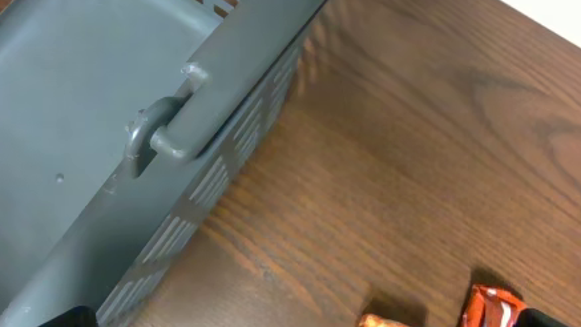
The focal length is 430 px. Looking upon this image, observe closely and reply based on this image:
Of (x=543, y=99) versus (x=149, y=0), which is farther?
(x=543, y=99)

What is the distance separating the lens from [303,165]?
383 millimetres

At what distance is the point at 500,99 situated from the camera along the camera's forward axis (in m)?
0.404

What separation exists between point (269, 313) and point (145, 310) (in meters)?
0.101

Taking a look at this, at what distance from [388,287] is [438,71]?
0.207 metres

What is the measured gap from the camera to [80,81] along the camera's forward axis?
34.5cm

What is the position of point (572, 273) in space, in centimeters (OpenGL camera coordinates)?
(24.9, -9.7, -36.8)

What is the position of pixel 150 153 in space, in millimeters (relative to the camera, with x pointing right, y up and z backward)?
(-48, 3, -151)

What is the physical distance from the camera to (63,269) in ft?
0.445

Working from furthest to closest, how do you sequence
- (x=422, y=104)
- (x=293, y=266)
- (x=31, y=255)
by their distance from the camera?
(x=422, y=104)
(x=293, y=266)
(x=31, y=255)

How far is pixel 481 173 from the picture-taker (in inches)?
15.24

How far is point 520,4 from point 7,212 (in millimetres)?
486

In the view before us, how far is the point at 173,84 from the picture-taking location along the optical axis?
1.157 feet

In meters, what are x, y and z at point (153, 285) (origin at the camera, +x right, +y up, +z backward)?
(-0.101, -0.090, -0.316)

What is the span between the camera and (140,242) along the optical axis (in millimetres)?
145

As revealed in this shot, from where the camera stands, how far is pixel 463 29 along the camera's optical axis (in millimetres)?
420

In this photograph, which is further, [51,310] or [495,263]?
[495,263]

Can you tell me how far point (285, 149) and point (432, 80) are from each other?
0.509 ft

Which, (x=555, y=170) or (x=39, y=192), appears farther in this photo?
(x=555, y=170)

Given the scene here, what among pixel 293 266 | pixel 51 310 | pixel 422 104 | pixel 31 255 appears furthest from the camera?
pixel 422 104

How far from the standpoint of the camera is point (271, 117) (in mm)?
345

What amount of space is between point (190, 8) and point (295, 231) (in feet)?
0.677

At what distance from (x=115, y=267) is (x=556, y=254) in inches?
14.81
